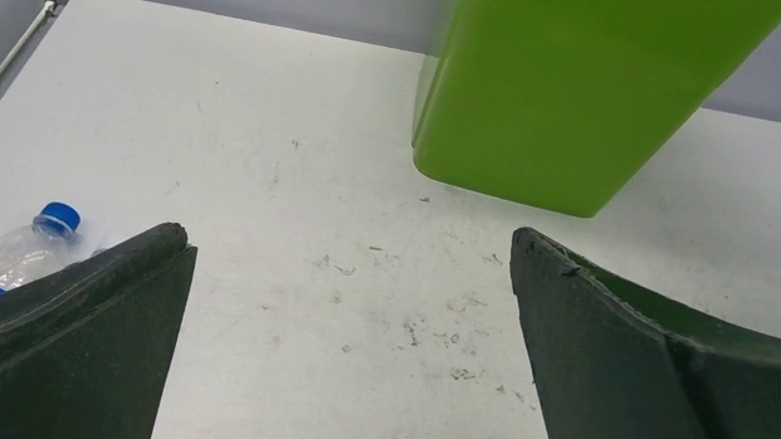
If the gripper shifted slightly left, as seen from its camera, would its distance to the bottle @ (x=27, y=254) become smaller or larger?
smaller
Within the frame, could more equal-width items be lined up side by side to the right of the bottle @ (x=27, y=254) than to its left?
yes
